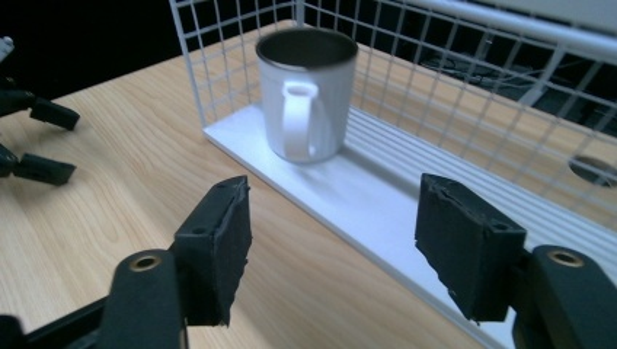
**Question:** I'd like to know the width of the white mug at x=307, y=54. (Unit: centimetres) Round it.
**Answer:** I'd say 8 centimetres.

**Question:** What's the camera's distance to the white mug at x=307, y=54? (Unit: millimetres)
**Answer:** The white mug at x=307, y=54 sits about 286 millimetres away.

